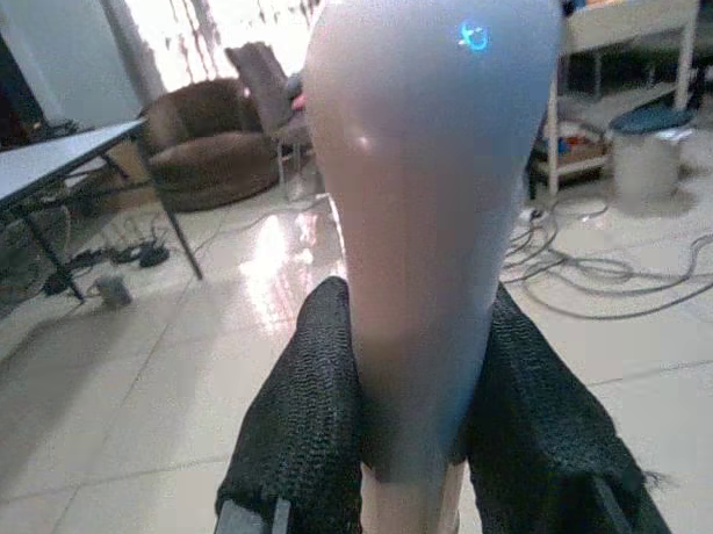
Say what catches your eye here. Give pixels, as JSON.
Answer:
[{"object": "broom handle", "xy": [422, 222]}]

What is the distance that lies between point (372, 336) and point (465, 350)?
0.041 ft

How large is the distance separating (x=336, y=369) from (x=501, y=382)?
0.02m

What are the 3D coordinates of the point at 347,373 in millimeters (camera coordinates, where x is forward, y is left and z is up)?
(65, 1, -15)

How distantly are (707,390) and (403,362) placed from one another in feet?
3.71

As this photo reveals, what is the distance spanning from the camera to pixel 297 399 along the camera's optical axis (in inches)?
2.37

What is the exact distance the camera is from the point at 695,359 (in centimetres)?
98.8

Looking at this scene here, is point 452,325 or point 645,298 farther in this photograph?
point 645,298

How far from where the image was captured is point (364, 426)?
0.240ft

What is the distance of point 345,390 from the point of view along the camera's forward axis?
62 millimetres

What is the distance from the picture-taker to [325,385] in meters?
0.06

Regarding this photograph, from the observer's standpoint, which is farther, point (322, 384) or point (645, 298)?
point (645, 298)

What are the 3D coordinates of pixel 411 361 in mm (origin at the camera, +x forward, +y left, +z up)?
(62, -7, -12)

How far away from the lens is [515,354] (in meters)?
0.07

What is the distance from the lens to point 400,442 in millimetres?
71

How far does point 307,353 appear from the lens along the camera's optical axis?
0.07 m

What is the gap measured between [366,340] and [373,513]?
43 mm
